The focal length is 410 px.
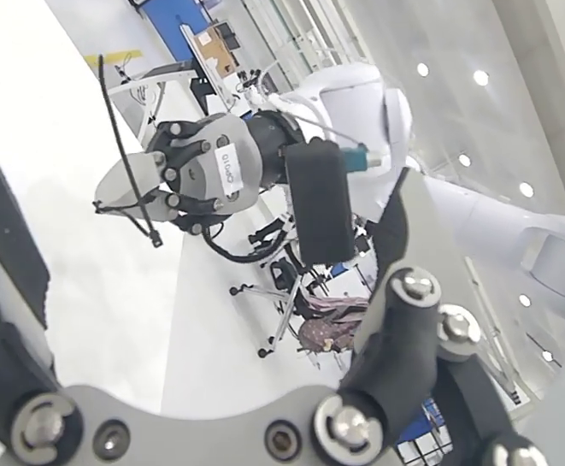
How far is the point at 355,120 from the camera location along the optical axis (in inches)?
13.89

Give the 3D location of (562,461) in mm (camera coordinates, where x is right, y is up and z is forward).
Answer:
(237, -194, 415)

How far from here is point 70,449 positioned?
57mm

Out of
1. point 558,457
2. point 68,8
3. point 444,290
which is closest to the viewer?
point 444,290

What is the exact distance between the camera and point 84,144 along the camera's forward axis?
50.9 cm

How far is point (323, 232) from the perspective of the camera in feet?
0.797

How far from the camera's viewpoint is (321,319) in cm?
337.7

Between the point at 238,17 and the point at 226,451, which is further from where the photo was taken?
the point at 238,17

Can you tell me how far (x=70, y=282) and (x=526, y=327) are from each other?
6.402m

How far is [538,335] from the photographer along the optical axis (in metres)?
5.798

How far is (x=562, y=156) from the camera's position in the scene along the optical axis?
5.486 meters

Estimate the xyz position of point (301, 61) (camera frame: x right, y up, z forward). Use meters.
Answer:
(0.312, 2.437, 5.729)

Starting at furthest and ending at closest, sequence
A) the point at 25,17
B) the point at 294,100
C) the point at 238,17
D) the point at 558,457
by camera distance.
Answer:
the point at 238,17, the point at 25,17, the point at 558,457, the point at 294,100

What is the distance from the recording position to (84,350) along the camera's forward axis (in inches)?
13.52

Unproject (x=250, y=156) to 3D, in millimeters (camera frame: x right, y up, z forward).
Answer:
(-22, 56, 305)

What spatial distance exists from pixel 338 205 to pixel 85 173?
1.223 ft

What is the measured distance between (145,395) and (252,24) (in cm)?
586.2

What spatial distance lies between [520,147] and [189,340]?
17.390 feet

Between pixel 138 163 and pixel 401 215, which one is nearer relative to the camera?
pixel 401 215

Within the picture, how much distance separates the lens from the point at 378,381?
0.078m

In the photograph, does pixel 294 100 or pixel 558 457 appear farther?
pixel 558 457

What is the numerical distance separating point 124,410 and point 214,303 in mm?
2879

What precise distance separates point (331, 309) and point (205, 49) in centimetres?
214.6
